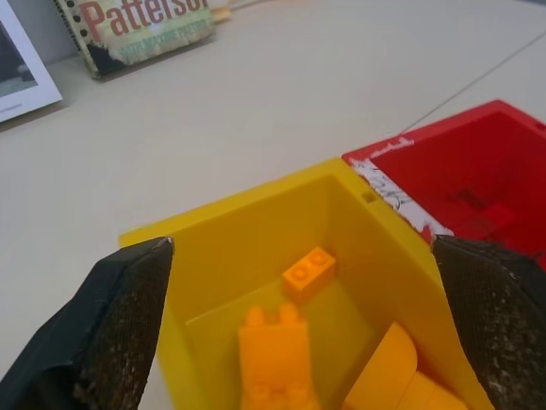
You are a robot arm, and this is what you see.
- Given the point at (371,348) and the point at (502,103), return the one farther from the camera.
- The point at (502,103).
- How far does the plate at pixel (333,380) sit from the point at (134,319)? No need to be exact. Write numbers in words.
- Not found.
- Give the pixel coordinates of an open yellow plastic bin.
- (368,233)
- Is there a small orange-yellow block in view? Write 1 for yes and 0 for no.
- 1
